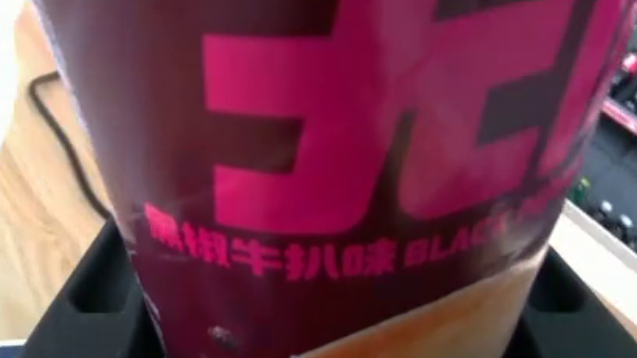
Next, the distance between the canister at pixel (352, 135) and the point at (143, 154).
2.1 cm

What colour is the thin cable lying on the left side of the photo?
The cable is black.

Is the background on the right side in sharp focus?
No, the background on the right looks blurry.

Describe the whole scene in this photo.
A dark maroon container with bright pink Chinese characters and some English lettering fills most of the view, with dark gripper fingers on either side of its lower part. Behind it on the left is a light wooden surface with a cable, and on the right is a dark area with various small items.

